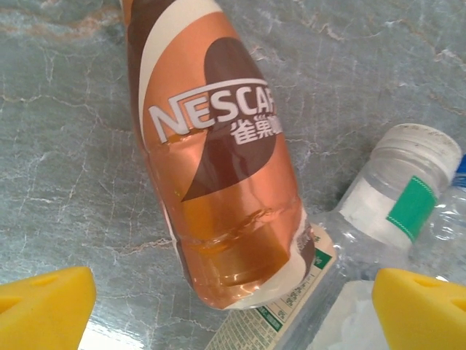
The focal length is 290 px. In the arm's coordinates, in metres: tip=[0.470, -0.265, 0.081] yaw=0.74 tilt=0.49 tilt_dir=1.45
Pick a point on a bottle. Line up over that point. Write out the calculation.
Bottle: pixel (209, 133)
Going straight down, the gripper lands at: (231, 280)
Gap right in the picture ≈ -0.005 m
Gap up in the picture ≈ 0.048 m
Picture right, in the arm's axes = (cos(yaw), sin(yaw)) = (cos(0.74), sin(0.74)) = (0.738, 0.674)
Picture up, in the arm's axes = (-sin(yaw), cos(yaw)) = (-0.674, 0.738)
Move = gap right · picture right + gap up · picture up = -0.005 · (0.738, 0.674) + 0.048 · (-0.674, 0.738) = (-0.036, 0.032) m
Goal = tip + move = (0.470, -0.265) + (-0.036, 0.032) = (0.434, -0.233) m
Length of the move = √((-0.036)² + 0.032²) = 0.048 m
Lined up before moving (within 0.02 m)? 0.048 ≥ 0.02, so no
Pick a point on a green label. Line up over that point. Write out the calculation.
Green label: pixel (413, 208)
Going straight down, the gripper lands at: (231, 280)
Gap right in the picture ≈ 0.099 m
Gap up in the picture ≈ 0.011 m
Picture right, in the arm's axes = (cos(yaw), sin(yaw)) = (cos(0.74), sin(0.74)) = (0.738, 0.674)
Picture up, in the arm's axes = (-sin(yaw), cos(yaw)) = (-0.674, 0.738)
Move = gap right · picture right + gap up · picture up = 0.099 · (0.738, 0.674) + 0.011 · (-0.674, 0.738) = (0.066, 0.075) m
Goal = tip + move = (0.470, -0.265) + (0.066, 0.075) = (0.536, -0.190) m
Length of the move = √(0.066² + 0.075²) = 0.100 m
Lined up before moving (within 0.02 m)? 0.100 ≥ 0.02, so no
